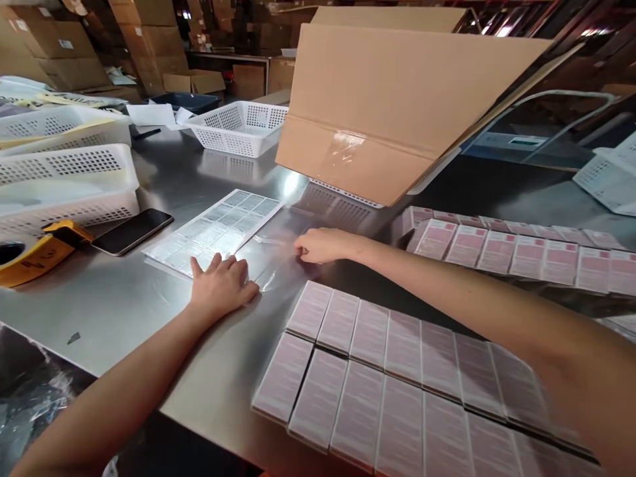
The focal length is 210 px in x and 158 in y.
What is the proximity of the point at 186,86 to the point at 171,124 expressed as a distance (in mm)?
2789

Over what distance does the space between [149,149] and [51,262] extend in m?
0.872

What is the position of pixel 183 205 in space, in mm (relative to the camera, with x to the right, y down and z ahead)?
(-521, -172, 717)

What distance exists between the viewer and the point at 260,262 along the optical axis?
0.405 metres

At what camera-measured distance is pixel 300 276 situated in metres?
0.413

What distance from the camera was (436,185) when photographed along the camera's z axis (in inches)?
46.57

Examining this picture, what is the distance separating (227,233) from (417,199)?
3.293ft

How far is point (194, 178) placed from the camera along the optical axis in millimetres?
780

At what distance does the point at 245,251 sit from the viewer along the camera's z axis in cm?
41.0

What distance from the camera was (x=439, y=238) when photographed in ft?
1.564

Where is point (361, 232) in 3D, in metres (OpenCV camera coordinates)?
(0.117, -0.023, 0.645)

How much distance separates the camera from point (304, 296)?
0.329 metres

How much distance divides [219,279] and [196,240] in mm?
167

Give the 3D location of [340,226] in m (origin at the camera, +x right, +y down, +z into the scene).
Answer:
(0.061, -0.048, 0.648)

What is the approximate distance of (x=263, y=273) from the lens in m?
0.390

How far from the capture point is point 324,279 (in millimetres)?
527
